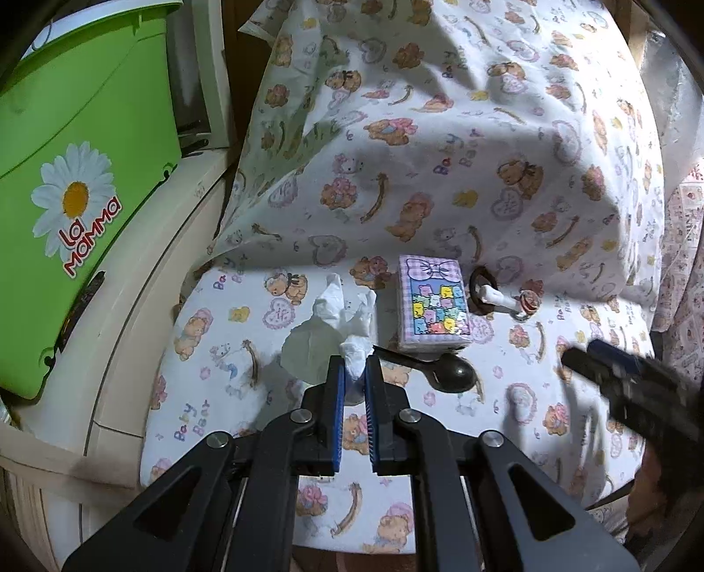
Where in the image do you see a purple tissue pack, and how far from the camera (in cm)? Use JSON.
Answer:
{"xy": [434, 303], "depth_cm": 18.5}

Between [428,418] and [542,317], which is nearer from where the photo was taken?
[428,418]

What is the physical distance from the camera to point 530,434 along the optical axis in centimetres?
15.6

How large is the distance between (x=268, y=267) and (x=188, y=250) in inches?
6.13

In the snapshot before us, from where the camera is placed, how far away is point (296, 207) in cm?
17.7

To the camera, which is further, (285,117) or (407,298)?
(285,117)

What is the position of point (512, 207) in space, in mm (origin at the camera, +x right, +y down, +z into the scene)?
(122, -65, 170)

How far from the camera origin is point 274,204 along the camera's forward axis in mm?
176

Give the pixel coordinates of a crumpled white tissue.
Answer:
(330, 325)

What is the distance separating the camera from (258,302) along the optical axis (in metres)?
0.214

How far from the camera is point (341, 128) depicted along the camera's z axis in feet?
0.528

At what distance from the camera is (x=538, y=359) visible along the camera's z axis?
0.192 meters

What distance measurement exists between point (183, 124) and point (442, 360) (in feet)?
1.492

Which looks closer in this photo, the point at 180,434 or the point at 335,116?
the point at 180,434

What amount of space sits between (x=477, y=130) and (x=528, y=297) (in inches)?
6.11

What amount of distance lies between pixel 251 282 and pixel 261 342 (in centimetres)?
5.6

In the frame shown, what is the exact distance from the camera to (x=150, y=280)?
0.775 feet

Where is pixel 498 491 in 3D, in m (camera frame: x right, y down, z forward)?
(0.034, 0.046, 0.043)

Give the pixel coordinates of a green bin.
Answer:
[79, 176]

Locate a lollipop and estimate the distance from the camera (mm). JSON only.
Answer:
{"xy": [527, 301], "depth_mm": 209}

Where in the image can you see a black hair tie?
(479,286)

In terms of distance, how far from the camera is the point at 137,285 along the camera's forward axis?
21.6 centimetres

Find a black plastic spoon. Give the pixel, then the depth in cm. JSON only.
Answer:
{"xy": [449, 371], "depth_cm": 18.3}
